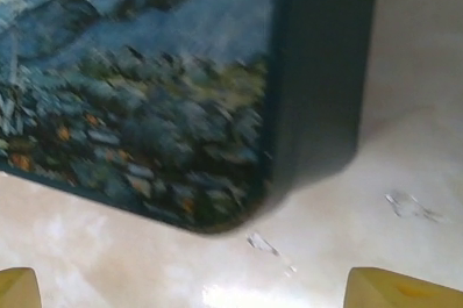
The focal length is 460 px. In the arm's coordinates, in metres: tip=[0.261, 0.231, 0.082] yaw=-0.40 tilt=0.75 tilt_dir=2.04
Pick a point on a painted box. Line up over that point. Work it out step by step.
Painted box: at (121, 20)
Spot straight below the gripper: (316, 223)
Gap right in the picture ≈ -0.016 m
Gap up in the picture ≈ 0.057 m
Picture right, in the arm's axes = (cos(yaw), sin(yaw)) = (cos(-0.40), sin(-0.40)) = (0.921, -0.389)
Picture up, in the arm's axes = (-sin(yaw), cos(yaw)) = (0.389, 0.921)
Move = gap right × picture right + gap up × picture up = -0.016 × (0.921, -0.389) + 0.057 × (0.389, 0.921) = (0.007, 0.059) m
New position = tip + move = (0.261, 0.231) + (0.007, 0.059) = (0.268, 0.290) m
Distance to move = √(0.007² + 0.059²) = 0.059 m
Lined up to begin with (within 0.02 m)? 0.059 ≥ 0.02, so no
